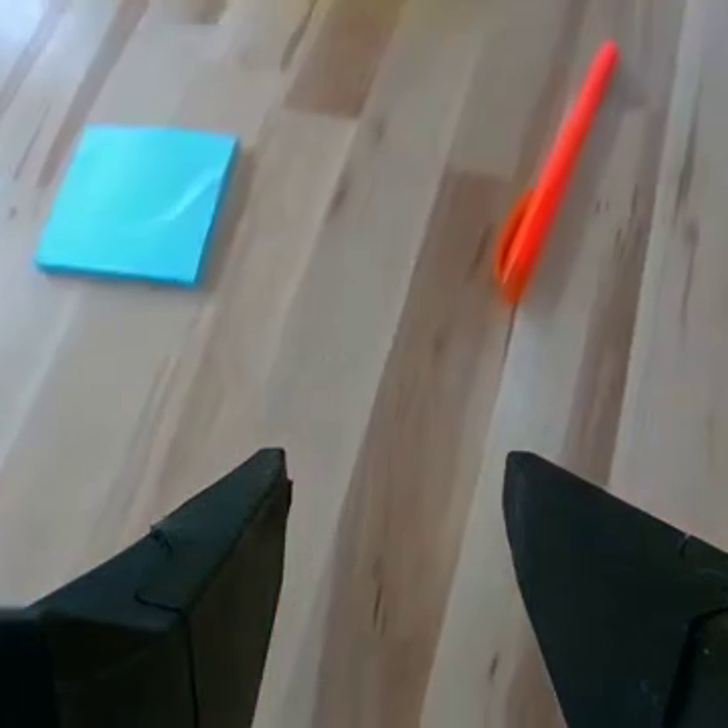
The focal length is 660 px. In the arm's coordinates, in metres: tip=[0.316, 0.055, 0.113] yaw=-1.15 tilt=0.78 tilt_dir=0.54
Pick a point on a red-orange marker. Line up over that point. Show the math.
Red-orange marker: at (526, 231)
Spot straight below the gripper: (422, 574)
Error right in the image ≈ 0.048 m
Error up in the image ≈ 0.131 m
Image right, in the arm's axes = (cos(yaw), sin(yaw)) = (cos(-1.15), sin(-1.15)) = (0.408, -0.913)
Image up, in the arm's axes = (-sin(yaw), cos(yaw)) = (0.913, 0.408)
Move = error right × image right + error up × image up = 0.048 × (0.408, -0.913) + 0.131 × (0.913, 0.408) = (0.139, 0.010) m
Target = tip + move = (0.316, 0.055) + (0.139, 0.010) = (0.455, 0.065) m
Distance to move = √(0.139² + 0.010²) = 0.139 m
Lined up already (within 0.02 m)? 0.139 ≥ 0.02, so no
